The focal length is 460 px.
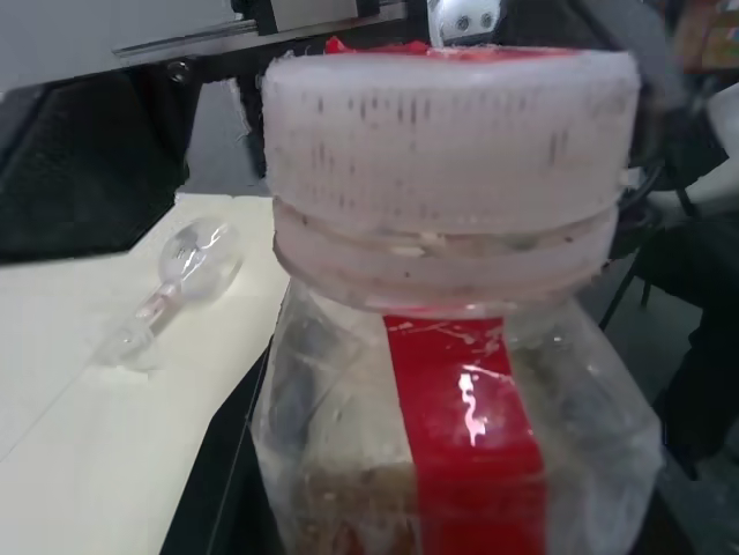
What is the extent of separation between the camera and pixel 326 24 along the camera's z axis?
108 millimetres

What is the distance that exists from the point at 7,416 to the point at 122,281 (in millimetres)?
154

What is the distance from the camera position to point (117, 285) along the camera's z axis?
434 millimetres

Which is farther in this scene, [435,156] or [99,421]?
[99,421]

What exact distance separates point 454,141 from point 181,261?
0.45 m

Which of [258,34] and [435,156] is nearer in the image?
[435,156]

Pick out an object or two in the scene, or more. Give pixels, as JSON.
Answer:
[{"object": "wine glass", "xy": [184, 266]}, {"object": "red label strip", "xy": [472, 427]}]

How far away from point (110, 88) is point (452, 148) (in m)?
0.06

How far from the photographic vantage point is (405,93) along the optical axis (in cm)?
5.6

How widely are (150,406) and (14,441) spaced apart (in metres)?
0.09

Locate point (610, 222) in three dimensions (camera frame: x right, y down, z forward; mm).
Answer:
(34, -8, 65)

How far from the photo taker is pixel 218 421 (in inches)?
2.71

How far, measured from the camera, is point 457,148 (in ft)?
0.19

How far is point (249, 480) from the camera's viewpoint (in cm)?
6.1

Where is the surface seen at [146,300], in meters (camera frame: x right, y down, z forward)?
(-0.207, 0.019, 0.417)

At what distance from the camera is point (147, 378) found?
34.4 centimetres

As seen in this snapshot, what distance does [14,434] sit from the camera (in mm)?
307

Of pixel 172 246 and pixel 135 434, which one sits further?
pixel 172 246
